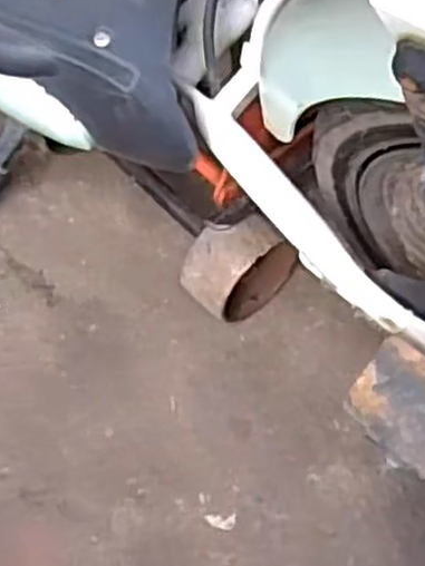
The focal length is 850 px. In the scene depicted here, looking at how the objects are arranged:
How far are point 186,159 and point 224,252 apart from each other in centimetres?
13.9

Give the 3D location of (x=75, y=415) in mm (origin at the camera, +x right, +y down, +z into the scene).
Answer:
(-106, 102, 665)

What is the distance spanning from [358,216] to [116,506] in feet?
0.888

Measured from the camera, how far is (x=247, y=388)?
2.223 ft

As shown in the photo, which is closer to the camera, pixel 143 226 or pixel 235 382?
pixel 235 382

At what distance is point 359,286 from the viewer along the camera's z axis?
20.17 inches

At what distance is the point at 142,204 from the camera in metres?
0.774

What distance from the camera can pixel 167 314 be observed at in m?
0.720

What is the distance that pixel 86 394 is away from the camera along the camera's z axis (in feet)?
2.219

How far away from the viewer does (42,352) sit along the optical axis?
0.697m

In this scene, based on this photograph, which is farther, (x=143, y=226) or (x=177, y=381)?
(x=143, y=226)

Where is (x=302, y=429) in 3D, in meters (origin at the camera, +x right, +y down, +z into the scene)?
(0.070, 0.113, 0.655)

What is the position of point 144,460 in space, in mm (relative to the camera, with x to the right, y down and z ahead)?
(-51, 134, 644)

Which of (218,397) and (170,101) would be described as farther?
(218,397)

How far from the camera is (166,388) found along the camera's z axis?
26.74 inches

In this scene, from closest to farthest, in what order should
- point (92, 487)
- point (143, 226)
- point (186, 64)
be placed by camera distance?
point (186, 64) → point (92, 487) → point (143, 226)

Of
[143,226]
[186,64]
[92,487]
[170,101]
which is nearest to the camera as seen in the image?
[170,101]

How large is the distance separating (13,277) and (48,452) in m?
0.166

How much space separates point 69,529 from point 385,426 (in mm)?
254

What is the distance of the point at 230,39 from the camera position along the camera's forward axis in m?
0.564

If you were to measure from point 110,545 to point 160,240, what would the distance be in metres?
0.271

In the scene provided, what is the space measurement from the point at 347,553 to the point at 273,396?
0.131 metres

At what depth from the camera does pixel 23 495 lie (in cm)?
62.4
